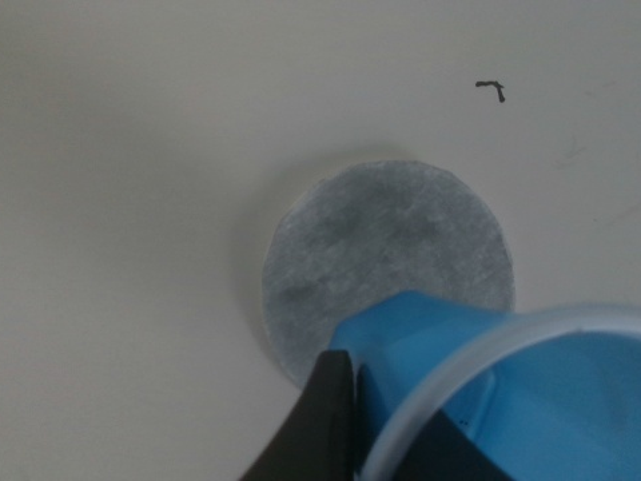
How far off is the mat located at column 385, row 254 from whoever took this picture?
about 0.203 m
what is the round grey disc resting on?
the grey disc is on a plain pale surface.
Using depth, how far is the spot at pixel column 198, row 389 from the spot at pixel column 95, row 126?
about 0.093 m
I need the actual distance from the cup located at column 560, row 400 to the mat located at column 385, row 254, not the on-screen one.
about 0.070 m
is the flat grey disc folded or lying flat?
lying flat
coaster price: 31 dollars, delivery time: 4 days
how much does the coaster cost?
31 dollars
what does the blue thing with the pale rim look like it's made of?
it looks like it's made of plastic.
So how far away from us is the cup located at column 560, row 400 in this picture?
about 0.181 m
